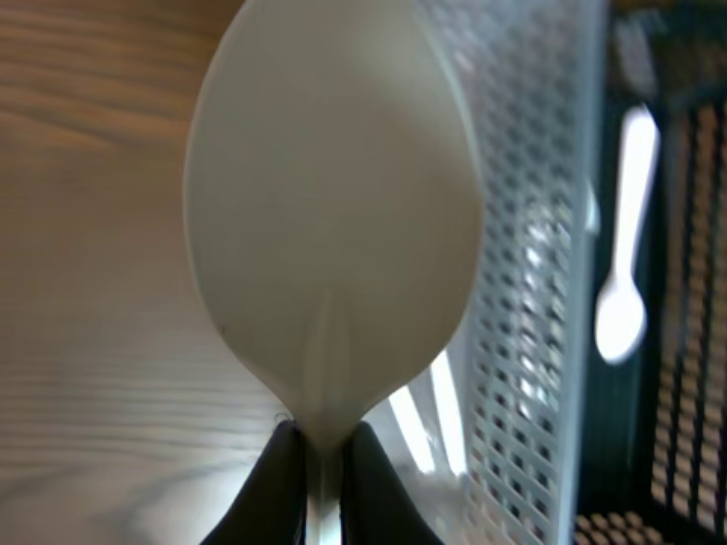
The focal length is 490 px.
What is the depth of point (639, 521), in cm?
30.3
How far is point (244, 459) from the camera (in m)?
0.29
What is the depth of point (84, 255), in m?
0.27
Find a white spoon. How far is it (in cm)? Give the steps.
Position in the image: (620, 315)
Edges: (617, 364), (636, 107)
Span in the image = sqrt((636 - 617)^2 + (364 - 107)^2) = 258 px
Real span: about 16.6 cm
Depth = focal length * real span / span in the image = 490 * 16.6 / 258 = 31.5 cm
